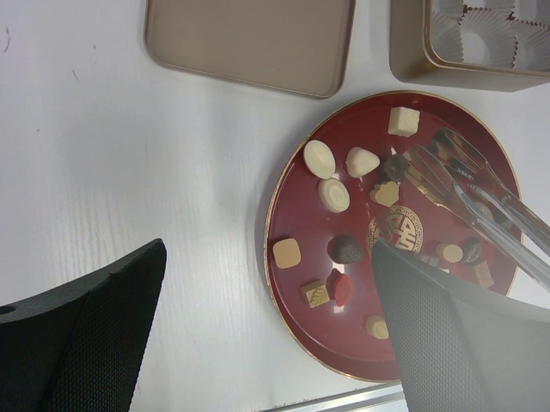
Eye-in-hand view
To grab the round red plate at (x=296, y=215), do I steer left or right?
Right
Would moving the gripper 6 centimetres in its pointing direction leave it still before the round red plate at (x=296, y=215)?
Yes
